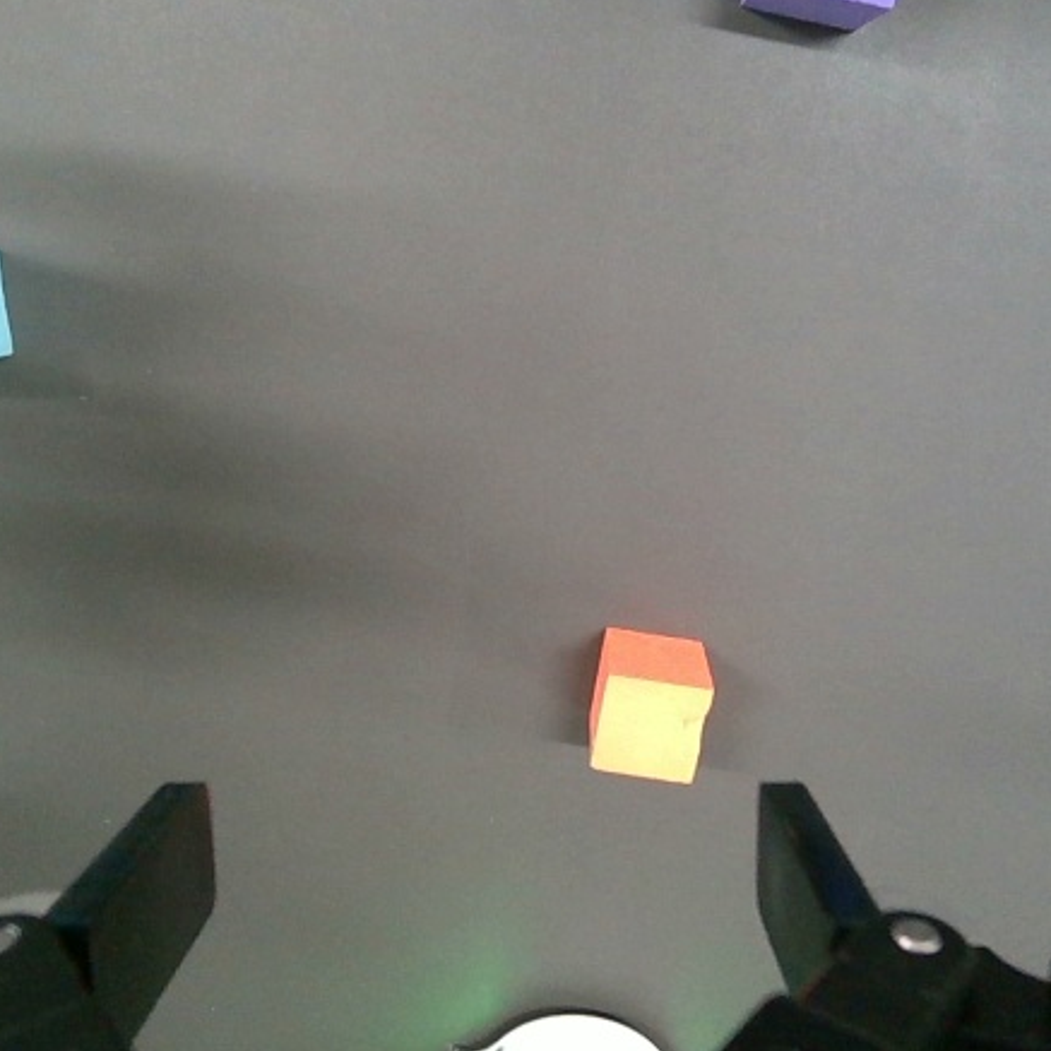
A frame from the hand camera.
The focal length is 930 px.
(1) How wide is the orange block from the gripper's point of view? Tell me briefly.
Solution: Close to 6.6 centimeters.
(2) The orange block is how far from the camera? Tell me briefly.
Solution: 52.7 centimeters from the camera.
